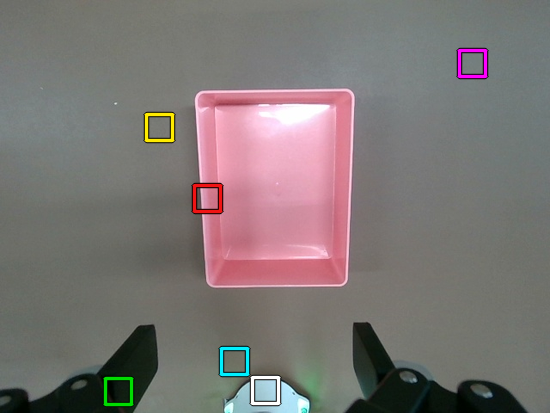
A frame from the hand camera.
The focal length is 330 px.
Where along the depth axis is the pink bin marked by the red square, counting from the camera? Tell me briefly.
56.3 cm from the camera.
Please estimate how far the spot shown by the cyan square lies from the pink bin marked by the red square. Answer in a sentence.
My estimate is 38.3 cm.
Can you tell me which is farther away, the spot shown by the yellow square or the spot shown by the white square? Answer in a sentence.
My answer is the spot shown by the white square.
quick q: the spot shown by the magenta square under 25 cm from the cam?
No
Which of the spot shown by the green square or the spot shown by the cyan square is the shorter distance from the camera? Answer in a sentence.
The spot shown by the green square is nearer the lens.
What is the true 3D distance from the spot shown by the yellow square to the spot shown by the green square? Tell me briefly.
~55.7 cm
